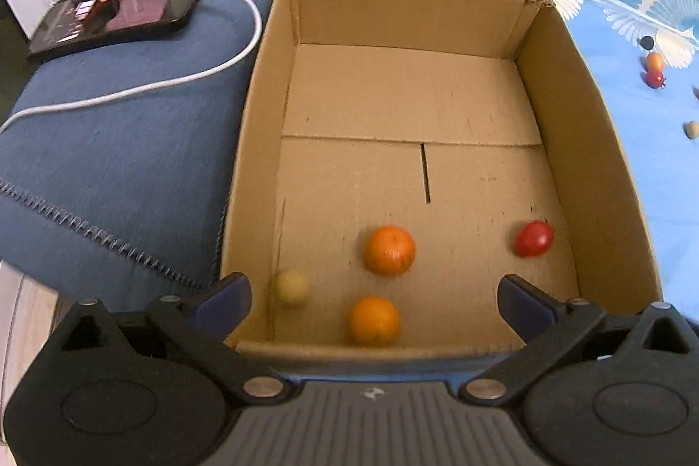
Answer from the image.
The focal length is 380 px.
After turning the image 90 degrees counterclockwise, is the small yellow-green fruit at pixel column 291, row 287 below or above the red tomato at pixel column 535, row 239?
Below.
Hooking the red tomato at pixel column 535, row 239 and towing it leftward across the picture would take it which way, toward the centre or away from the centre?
Toward the centre.
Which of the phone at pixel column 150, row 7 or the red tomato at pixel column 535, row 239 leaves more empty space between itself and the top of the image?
The red tomato.
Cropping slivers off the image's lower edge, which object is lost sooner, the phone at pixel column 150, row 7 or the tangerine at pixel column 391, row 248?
The tangerine.
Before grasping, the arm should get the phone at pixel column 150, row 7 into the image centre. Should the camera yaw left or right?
Left.
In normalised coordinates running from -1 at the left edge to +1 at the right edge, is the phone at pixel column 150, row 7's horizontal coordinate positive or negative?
Negative.
